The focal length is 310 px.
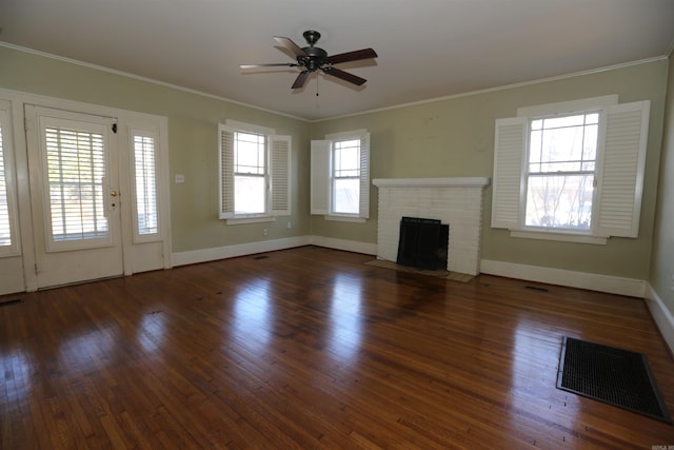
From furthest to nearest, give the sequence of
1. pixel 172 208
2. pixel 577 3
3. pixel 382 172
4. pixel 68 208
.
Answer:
pixel 382 172 > pixel 172 208 > pixel 68 208 > pixel 577 3

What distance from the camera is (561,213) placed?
13.8ft

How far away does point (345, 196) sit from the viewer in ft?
21.4

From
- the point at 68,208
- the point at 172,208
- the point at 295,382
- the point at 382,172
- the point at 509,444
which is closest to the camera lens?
the point at 509,444

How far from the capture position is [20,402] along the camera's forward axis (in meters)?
1.80

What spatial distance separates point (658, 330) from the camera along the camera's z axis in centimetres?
285

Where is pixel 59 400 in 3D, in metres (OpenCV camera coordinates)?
(-1.61, 1.02, 1.82)

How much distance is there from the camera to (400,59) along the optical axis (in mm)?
3648

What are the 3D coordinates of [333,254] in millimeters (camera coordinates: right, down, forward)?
(-73, 580, 6191)

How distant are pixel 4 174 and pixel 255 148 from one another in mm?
3329

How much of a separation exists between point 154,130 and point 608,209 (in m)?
6.09

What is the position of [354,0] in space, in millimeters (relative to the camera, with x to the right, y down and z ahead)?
(140, -1808, 2537)

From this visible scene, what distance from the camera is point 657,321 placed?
2959 mm

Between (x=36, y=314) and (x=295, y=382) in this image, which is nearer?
(x=295, y=382)

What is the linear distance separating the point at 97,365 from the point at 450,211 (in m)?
4.55

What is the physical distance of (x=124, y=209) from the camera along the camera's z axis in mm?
4340

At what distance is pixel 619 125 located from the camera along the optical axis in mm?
3729

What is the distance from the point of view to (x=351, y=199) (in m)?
6.46

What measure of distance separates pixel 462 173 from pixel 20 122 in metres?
5.74

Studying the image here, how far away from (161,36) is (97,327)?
287 centimetres

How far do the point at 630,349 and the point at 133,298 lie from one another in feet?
15.6

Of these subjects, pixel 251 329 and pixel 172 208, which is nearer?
pixel 251 329

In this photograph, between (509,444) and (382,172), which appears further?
(382,172)
